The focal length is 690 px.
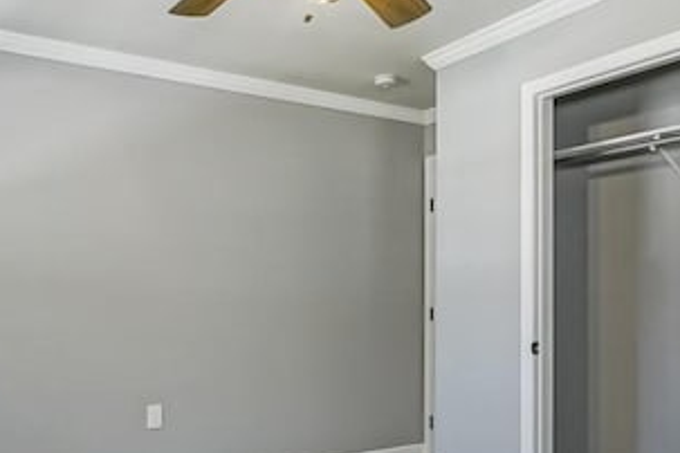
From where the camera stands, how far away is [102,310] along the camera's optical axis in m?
3.49

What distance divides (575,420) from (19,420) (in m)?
2.84

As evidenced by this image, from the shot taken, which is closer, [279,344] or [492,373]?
[492,373]

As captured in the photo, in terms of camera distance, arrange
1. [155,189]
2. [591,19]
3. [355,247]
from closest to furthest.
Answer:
[591,19]
[155,189]
[355,247]

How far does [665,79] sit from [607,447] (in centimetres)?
182

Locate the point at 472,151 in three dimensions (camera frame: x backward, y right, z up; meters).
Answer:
(-3.46, 0.64, 0.36)

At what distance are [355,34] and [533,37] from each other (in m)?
0.80

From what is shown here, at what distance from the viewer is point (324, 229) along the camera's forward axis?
4302mm

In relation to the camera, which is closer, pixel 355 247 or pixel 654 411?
pixel 654 411

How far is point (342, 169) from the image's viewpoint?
14.4ft

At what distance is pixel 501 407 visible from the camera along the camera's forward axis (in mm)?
3220

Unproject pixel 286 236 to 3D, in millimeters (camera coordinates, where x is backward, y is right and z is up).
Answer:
(-4145, -329, -69)

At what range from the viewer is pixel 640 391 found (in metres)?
3.42

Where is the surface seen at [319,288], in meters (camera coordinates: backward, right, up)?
(-4.25, -0.13, -0.39)

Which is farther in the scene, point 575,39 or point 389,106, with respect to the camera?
point 389,106

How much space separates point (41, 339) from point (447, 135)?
2.27 metres

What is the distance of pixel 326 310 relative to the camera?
14.0 feet

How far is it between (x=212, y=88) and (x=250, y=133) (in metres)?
0.33

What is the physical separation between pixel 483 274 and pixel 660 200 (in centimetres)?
90

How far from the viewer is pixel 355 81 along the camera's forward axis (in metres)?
4.12

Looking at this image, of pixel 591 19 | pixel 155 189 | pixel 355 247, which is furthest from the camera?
pixel 355 247

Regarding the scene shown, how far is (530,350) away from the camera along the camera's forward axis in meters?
3.08

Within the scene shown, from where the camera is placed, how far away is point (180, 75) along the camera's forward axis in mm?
3806
